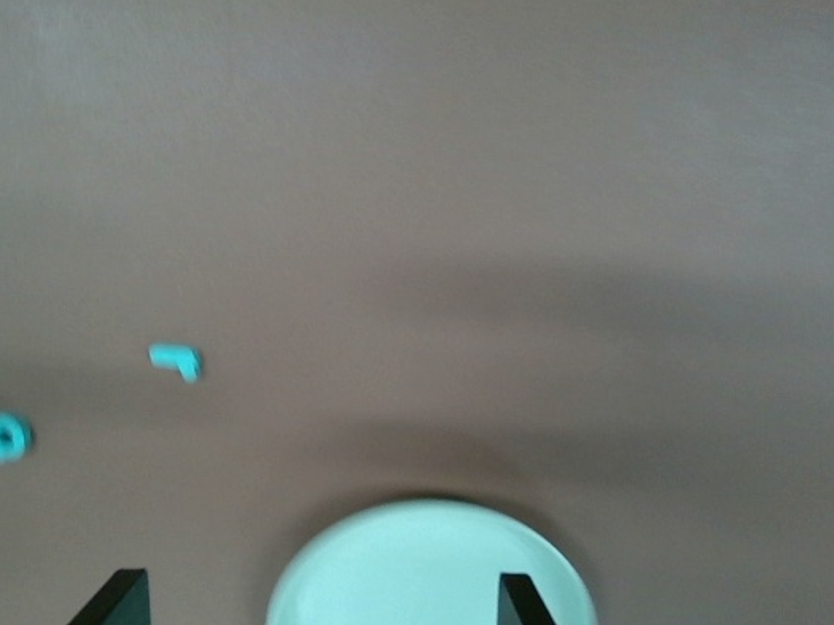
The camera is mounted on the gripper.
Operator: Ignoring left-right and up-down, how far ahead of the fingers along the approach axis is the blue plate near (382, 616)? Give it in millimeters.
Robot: The fingertips would come level with the blue plate near (382, 616) after a forward move of 213 mm.
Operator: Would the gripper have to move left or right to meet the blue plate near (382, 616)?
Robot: With respect to the fingers, the blue plate near (382, 616) is located on the right.
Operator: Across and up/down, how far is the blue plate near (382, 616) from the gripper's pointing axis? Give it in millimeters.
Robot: In the gripper's frame, pointing the fingers straight at the blue plate near (382, 616) calls for a shift of 21 mm to the right and 125 mm down.
